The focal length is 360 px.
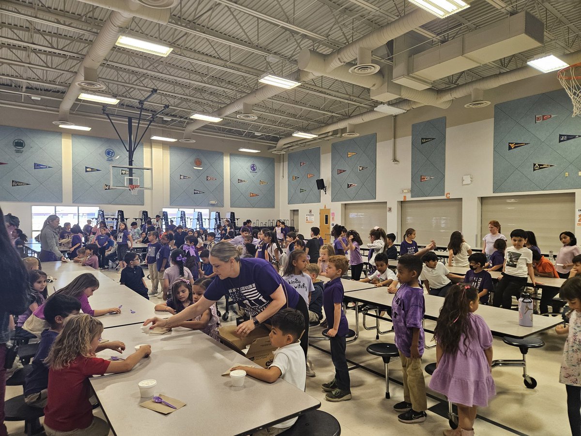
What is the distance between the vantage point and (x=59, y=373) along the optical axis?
1984mm

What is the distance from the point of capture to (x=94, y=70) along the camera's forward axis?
28.7 feet

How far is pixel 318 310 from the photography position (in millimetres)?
4664

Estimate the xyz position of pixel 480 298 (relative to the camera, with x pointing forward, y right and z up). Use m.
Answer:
(4.82, 2.55, -1.08)

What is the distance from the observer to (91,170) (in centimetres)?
1463

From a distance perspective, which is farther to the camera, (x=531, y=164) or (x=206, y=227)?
(x=206, y=227)

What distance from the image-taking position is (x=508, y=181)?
408 inches

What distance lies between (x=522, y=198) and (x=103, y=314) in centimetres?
1090

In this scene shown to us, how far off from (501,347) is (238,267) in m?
3.91

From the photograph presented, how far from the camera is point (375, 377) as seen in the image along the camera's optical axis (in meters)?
3.85

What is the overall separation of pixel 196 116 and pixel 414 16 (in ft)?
22.3

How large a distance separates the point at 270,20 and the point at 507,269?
6.02 metres

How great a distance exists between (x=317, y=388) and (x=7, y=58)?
476 inches

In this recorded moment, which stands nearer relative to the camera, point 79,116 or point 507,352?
point 507,352

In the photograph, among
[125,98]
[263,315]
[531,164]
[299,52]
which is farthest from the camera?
[125,98]

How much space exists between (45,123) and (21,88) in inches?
54.6

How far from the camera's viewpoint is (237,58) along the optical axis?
33.1 feet

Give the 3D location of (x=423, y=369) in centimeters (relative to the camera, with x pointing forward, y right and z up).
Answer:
(395, 146, -166)

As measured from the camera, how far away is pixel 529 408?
10.3ft

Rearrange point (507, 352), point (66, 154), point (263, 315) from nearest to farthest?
point (263, 315) → point (507, 352) → point (66, 154)

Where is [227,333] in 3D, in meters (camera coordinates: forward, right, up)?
(2.68, -0.47, -0.86)

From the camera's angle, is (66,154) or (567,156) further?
(66,154)

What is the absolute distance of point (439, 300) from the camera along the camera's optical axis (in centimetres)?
414
